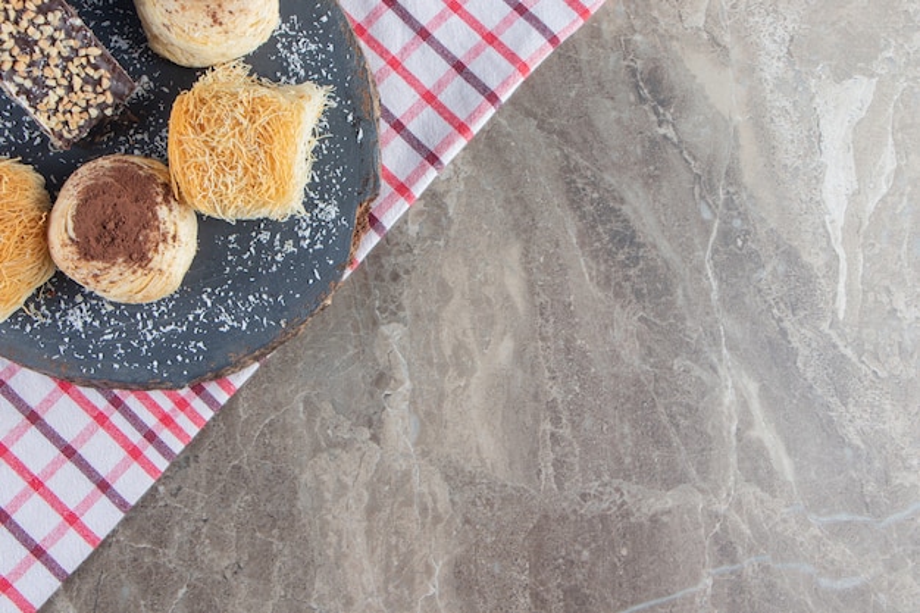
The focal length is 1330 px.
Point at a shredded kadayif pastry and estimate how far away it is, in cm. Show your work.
Position in the image: (244, 144)
Edges: (181, 199), (315, 84)
Size in the image = √((315 − 181)² + (199 − 84)²) = 177 px
Actual size ≈ 6.6 cm
Depth = focal length × actual size / size in the image = 1330 × 6.6 / 177 = 49.6 cm
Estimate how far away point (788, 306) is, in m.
0.627
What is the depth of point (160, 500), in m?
0.599
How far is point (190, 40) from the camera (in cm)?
49.8
